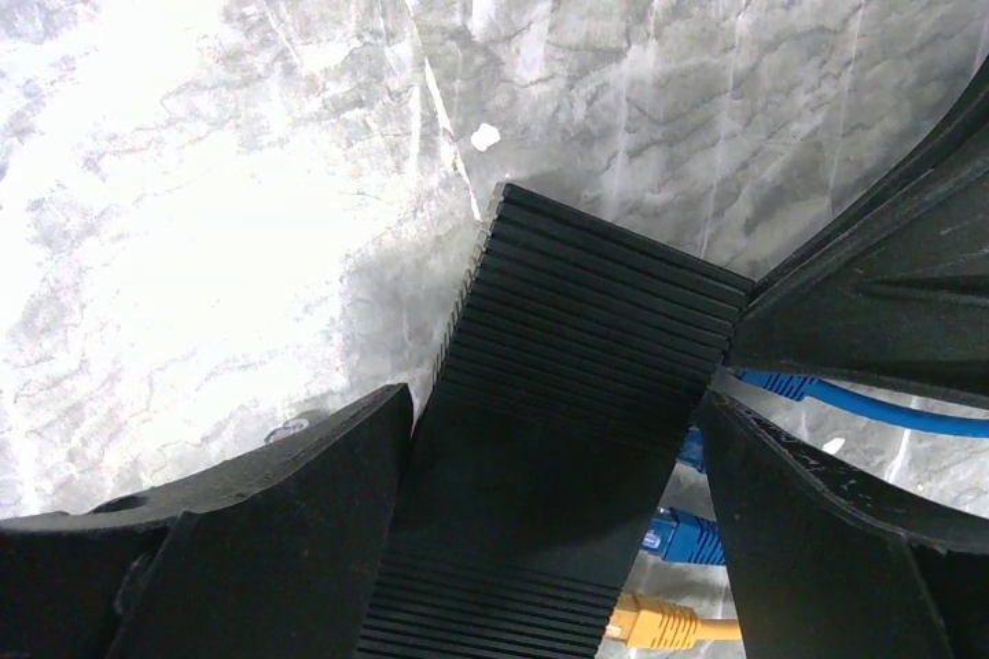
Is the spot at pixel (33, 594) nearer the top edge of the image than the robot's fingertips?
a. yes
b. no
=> b.
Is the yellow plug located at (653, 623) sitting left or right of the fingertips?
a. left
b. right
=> b.
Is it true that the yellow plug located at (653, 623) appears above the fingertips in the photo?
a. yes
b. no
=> b.
